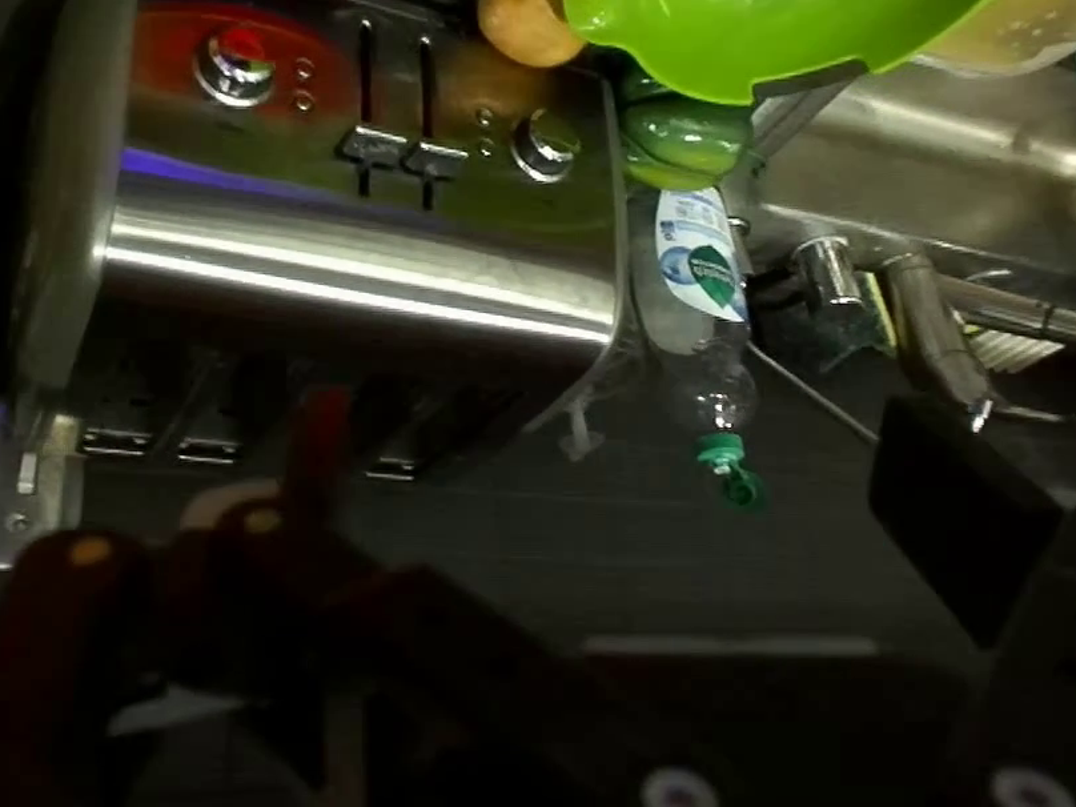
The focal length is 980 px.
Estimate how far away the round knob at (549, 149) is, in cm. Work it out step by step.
Actual span ~ 3.4 cm
Edge pixels: (515, 129), (572, 163)
Span in the image = sqrt((572 - 515)**2 + (163 - 129)**2) = 66 px
Depth = focal length * actual span / span in the image = 980 * 3.4 / 66 = 50.5 cm
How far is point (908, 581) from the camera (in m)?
0.832
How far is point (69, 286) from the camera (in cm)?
42.0
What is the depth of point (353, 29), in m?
0.490
